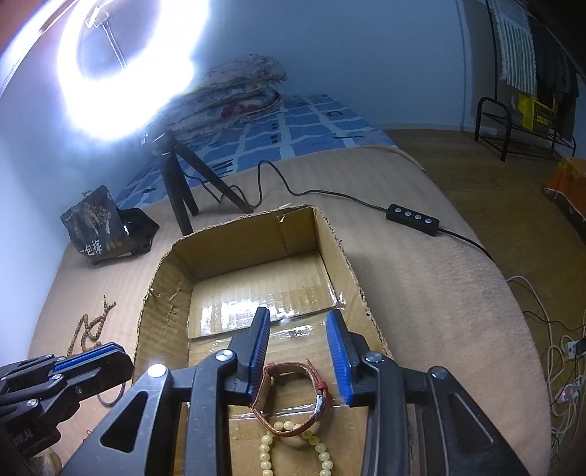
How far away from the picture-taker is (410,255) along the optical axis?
0.732 ft

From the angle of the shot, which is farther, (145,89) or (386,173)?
(145,89)

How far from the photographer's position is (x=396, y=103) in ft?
3.923

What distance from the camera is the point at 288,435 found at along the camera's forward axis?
4.49 inches

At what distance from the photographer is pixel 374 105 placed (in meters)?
1.222

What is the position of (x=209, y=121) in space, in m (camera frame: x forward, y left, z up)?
(0.834, 0.385, 0.597)

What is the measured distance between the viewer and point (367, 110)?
125.3 centimetres

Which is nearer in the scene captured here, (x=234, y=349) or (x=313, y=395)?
(x=234, y=349)

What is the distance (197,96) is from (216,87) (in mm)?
97

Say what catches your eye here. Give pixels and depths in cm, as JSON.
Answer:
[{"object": "tripod", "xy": [180, 190], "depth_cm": 25.7}]

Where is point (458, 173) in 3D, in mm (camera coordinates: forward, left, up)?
(871, -834, 414)

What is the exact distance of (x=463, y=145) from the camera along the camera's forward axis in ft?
3.553

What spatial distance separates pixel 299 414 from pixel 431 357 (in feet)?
0.381

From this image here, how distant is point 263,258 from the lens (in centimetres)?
24.6

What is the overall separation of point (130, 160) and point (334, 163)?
3.181 ft

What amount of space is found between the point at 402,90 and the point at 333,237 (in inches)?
63.95

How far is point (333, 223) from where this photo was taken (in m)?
0.281

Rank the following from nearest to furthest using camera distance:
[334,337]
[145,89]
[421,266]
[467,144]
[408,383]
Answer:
[408,383], [334,337], [421,266], [145,89], [467,144]
